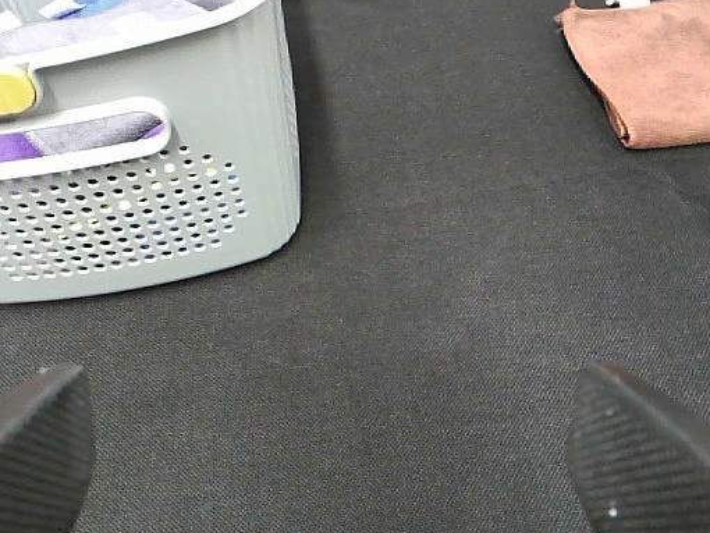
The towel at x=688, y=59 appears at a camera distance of 20 inches.
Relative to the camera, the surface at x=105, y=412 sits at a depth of 15 inches.
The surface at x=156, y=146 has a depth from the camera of 13 inches.
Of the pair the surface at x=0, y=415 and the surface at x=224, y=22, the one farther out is the surface at x=224, y=22.
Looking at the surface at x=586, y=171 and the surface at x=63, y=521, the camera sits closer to the surface at x=63, y=521.
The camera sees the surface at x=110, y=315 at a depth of 17 inches.
